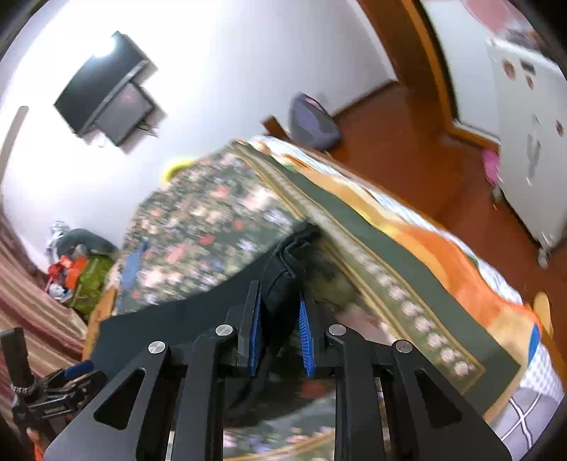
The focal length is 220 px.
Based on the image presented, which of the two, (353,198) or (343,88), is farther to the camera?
(343,88)

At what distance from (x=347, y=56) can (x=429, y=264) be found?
193.2cm

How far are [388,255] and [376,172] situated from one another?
939 millimetres

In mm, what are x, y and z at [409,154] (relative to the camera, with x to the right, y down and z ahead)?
(688, -422, 932)

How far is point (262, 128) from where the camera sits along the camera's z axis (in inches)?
59.19

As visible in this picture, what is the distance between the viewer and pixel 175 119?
4.134 ft

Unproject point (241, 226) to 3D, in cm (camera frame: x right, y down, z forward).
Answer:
(-6.3, -1.6, 38.3)

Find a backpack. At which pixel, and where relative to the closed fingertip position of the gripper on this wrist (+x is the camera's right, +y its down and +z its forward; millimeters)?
(314, 122), offset (246, -783, 1167)

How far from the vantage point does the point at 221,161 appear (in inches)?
24.83

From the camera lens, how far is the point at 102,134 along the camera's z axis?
3.606ft

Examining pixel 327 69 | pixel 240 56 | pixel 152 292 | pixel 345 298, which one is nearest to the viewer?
pixel 345 298

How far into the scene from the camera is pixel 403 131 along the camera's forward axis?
3.482ft

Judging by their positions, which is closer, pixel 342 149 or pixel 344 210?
pixel 344 210

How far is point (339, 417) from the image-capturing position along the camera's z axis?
0.146ft

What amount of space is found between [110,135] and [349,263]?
1673 millimetres

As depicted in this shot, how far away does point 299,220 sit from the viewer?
31.3cm

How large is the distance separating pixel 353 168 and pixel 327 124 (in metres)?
0.408

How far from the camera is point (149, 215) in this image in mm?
768
